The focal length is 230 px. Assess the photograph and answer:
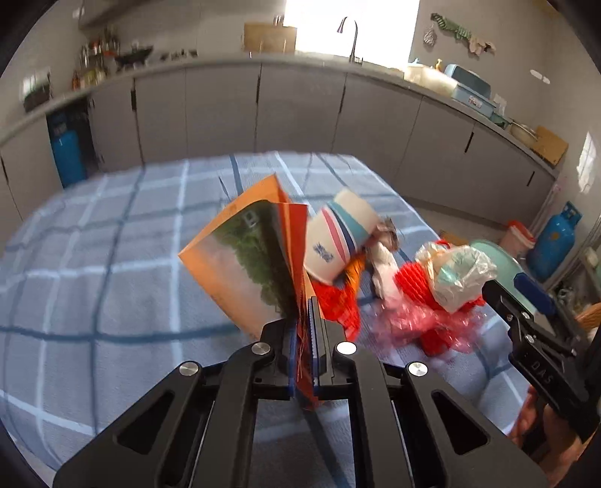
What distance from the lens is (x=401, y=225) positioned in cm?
37.4

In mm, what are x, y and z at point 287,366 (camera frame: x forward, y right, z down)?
(69, -4, 40)

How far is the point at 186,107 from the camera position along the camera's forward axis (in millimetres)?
1007

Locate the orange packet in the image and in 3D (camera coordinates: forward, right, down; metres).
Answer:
(248, 259), at (0.093, -0.021, 0.005)

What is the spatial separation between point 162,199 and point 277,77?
0.958m

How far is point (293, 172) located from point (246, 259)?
0.395m

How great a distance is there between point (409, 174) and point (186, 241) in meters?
1.336

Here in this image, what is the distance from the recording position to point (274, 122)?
1092mm

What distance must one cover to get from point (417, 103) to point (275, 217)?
1.295 m

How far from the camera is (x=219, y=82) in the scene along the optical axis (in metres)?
0.922

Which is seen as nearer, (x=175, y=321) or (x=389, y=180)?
(x=175, y=321)

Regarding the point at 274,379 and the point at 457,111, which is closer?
the point at 274,379

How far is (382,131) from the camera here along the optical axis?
3.566 ft

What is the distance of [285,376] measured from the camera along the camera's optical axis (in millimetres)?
65

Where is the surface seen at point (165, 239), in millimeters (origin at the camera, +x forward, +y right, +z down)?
(278, -184, -9)

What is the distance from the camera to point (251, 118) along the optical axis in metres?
1.075

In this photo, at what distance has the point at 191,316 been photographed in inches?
8.21

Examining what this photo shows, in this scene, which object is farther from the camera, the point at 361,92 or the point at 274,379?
the point at 361,92
